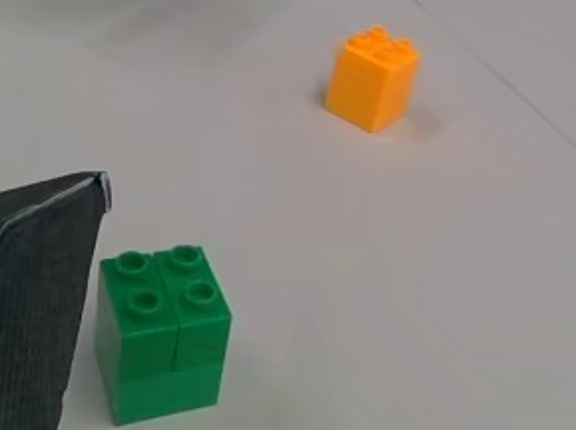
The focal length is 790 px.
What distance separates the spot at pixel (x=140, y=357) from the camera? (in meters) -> 0.215 meters
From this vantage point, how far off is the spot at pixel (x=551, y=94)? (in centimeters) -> 45.7 centimeters
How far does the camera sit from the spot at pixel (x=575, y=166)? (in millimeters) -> 392 millimeters
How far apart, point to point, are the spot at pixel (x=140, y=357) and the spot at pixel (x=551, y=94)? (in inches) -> 13.0 inches
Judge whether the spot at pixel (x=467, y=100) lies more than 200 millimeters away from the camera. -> yes
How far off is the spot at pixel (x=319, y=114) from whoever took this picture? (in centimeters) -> 38.6 centimeters
